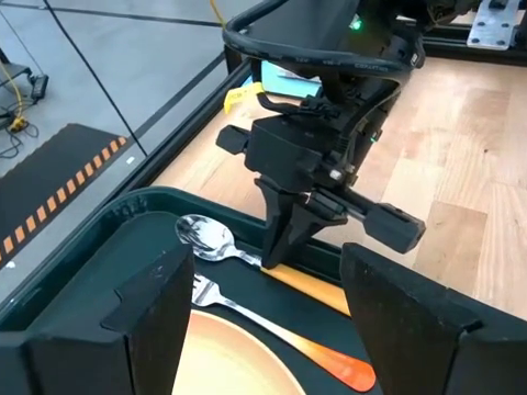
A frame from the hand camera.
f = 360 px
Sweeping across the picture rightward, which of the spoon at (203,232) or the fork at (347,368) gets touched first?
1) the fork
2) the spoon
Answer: 2
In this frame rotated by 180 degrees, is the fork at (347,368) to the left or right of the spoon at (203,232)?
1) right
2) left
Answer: 2
